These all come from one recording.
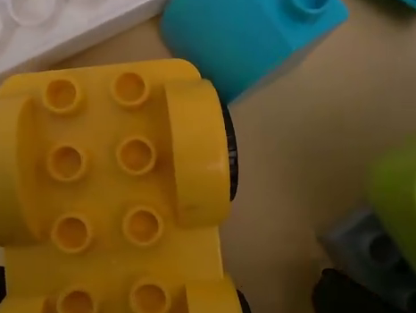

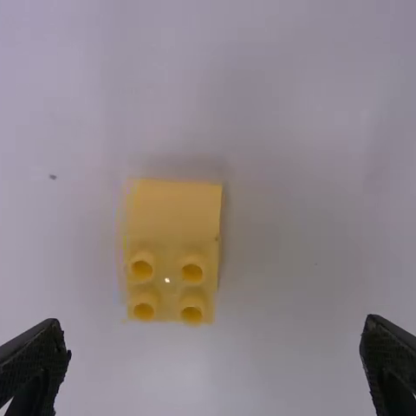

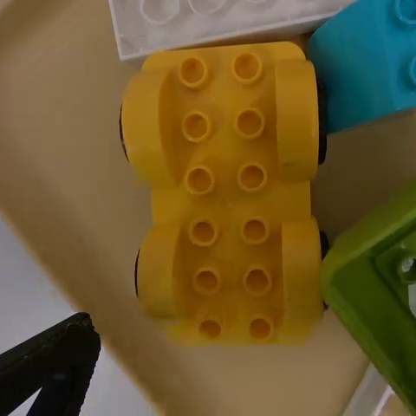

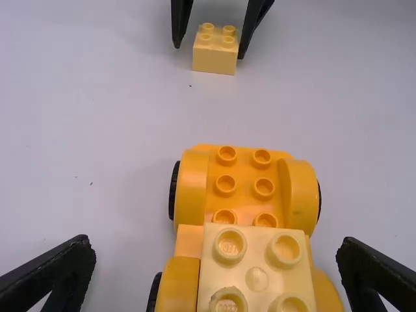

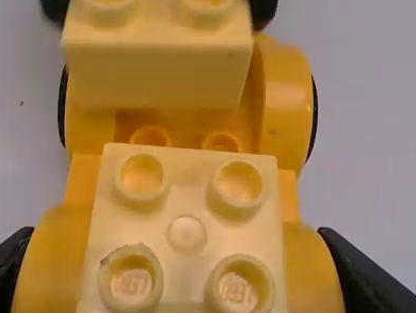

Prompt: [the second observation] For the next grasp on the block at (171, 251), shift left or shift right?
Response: left

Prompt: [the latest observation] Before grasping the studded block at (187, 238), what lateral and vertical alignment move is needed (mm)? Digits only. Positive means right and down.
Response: [2, -24]

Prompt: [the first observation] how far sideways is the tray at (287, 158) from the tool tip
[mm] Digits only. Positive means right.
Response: 38

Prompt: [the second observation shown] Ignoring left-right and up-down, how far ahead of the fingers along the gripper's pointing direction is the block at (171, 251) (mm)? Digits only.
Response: 22

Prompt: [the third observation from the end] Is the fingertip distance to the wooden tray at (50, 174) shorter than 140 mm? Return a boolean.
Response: True

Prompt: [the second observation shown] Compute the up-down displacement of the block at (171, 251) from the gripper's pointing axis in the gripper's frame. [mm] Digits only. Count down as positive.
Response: -14

